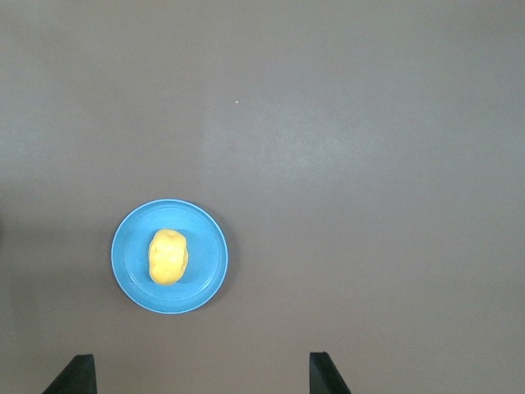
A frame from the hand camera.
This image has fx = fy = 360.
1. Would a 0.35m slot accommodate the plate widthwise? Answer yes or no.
Yes.
